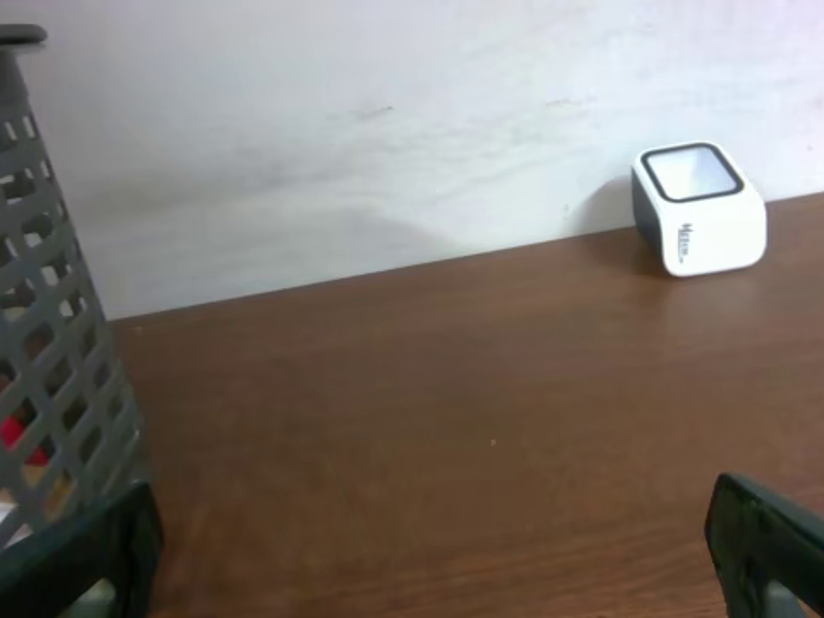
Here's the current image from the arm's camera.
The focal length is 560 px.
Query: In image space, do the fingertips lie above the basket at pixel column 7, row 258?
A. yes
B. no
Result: B.
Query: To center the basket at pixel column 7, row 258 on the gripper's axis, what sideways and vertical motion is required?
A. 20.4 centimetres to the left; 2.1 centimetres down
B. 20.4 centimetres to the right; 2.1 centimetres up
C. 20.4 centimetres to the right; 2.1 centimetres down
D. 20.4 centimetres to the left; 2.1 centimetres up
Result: A.
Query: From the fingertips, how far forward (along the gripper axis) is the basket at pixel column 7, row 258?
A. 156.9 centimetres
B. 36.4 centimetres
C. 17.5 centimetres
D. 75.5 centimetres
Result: C.
